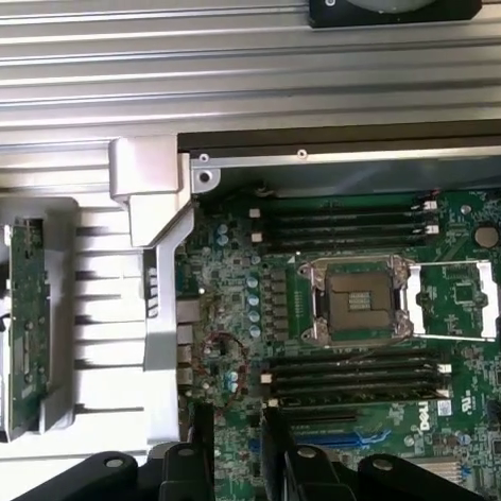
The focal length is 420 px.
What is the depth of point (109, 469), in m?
0.10
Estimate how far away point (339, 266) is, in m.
0.36
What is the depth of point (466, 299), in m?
0.36
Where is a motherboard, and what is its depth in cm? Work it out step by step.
Location: (350, 310)
Edges: (349, 196), (356, 463)
Size in pixels = sqrt((356 - 349)^2 + (463 - 196)^2) = 267 px
Physical size: about 22.7 cm
Depth = focal length * physical size / size in pixels = 420 * 22.7 / 267 = 35.7 cm
